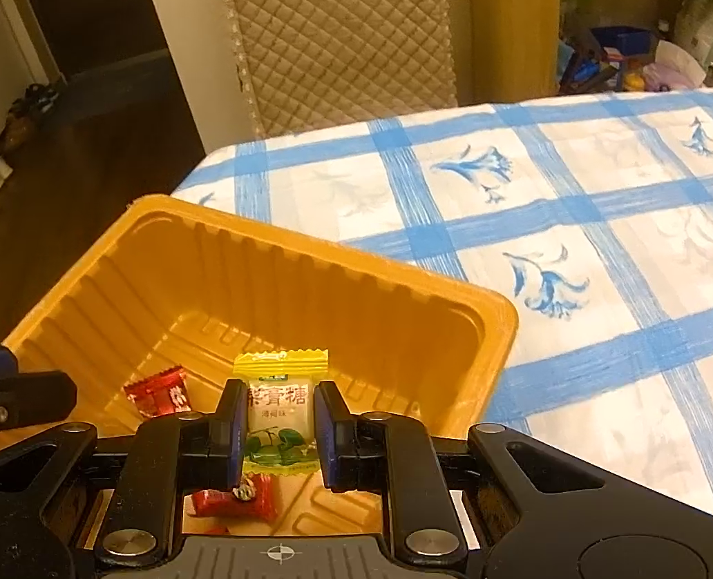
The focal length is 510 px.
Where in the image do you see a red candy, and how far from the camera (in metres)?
[161, 391], 0.250 metres

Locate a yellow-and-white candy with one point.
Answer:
(279, 413)

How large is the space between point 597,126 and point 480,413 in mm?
328

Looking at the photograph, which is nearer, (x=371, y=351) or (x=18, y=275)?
(x=371, y=351)

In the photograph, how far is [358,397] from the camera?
10.18 inches

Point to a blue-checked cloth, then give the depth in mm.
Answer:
(591, 241), 312 mm

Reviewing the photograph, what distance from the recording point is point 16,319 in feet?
4.374

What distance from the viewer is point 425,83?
99.5 cm

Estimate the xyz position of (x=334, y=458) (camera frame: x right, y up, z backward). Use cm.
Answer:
(-0.4, -3.4, -9.9)

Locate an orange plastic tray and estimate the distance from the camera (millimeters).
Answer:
[419,286], 218 millimeters

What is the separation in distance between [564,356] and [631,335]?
46 mm

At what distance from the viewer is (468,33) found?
44.81 inches

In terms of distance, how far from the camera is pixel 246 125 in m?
1.274

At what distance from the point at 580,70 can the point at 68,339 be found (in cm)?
98.0

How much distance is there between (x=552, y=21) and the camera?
75.9 cm

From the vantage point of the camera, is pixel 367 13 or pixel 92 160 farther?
pixel 92 160

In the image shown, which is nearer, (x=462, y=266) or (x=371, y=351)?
(x=371, y=351)

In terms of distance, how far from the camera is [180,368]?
261 millimetres

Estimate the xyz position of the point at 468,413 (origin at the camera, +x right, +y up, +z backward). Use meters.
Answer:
(0.041, -0.044, -0.179)

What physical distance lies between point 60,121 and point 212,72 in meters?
1.574

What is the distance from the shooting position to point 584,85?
0.876 metres
